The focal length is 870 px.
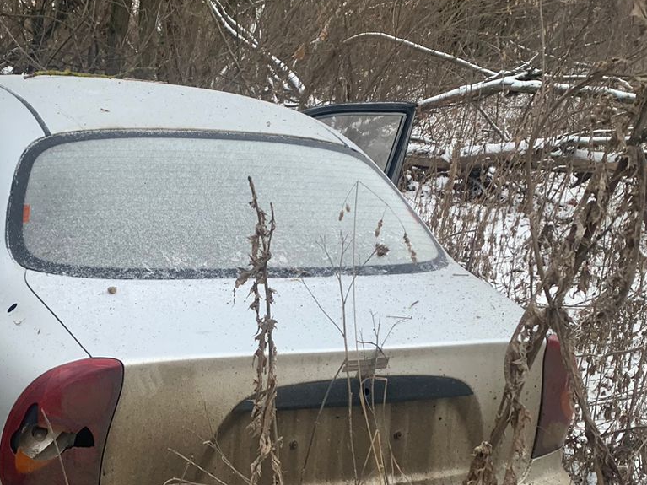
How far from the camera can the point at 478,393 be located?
232 cm

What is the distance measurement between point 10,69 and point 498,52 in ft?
16.9

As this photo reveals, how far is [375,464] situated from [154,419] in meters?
0.61

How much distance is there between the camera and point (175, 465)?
6.47ft

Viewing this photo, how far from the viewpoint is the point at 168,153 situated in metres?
2.77

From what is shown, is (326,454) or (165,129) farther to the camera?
(165,129)

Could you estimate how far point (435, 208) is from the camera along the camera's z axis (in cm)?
590

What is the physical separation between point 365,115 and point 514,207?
198cm

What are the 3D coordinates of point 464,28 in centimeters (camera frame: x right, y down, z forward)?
(137, -213, 945)

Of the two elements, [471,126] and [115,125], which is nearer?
[115,125]

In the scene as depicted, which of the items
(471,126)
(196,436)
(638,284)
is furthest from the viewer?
(471,126)

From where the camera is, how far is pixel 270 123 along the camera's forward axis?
126 inches

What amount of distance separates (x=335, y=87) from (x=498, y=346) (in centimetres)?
589

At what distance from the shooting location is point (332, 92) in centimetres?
800

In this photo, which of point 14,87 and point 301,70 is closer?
point 14,87

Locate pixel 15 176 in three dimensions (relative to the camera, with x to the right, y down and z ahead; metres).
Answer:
(-0.91, -0.20, 2.51)

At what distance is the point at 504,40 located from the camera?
32.3 feet

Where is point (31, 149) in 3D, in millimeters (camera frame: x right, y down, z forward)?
(-882, -283, 2595)

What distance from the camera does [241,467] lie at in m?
2.05

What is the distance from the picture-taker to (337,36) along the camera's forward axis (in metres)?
7.92

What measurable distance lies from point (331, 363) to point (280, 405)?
0.16m

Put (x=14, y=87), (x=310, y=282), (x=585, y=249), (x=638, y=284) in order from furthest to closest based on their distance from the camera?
1. (x=638, y=284)
2. (x=14, y=87)
3. (x=310, y=282)
4. (x=585, y=249)

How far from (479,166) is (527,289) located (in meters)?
2.99
